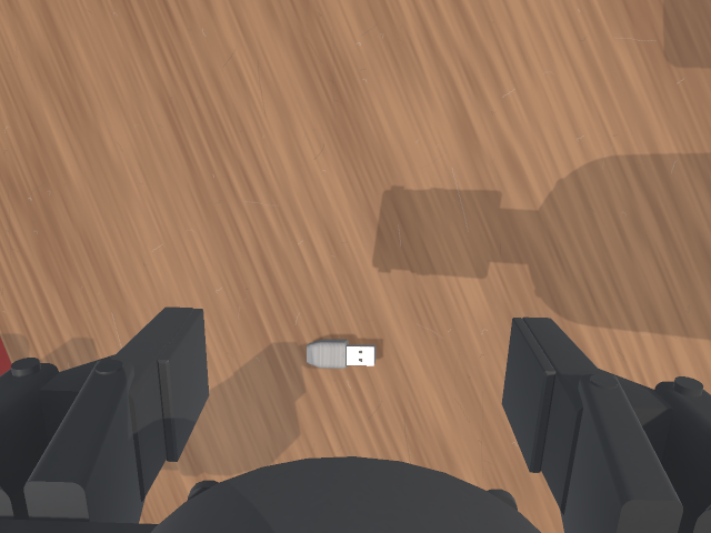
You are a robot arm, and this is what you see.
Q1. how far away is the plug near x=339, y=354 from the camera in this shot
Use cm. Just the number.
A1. 24.2

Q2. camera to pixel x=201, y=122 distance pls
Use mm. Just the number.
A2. 255

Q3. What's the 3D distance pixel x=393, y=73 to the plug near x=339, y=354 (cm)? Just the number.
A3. 12.1

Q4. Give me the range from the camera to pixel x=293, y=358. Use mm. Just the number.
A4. 255

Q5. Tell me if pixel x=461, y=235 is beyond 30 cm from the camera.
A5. no

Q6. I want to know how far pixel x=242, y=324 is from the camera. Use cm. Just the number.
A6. 25.8

